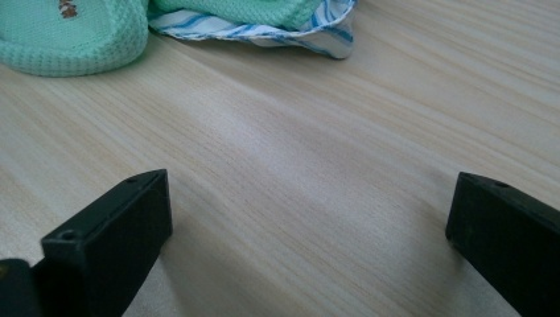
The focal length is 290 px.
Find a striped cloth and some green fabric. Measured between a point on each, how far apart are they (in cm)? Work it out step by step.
Striped cloth: at (324, 36), depth ≈ 12.0 cm
Green fabric: at (54, 45), depth ≈ 13.7 cm
Gap in the image plane ≈ 12.7 cm
Depth gap = 13.7 - 12.0 = 1.7 cm
Straight-line distance = √(gap in the image plane² + depth gap²) = √(12.7² + 1.7²) = 12.8 cm
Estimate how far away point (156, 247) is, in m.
0.075
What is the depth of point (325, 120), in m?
0.119
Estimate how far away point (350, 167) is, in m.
0.109
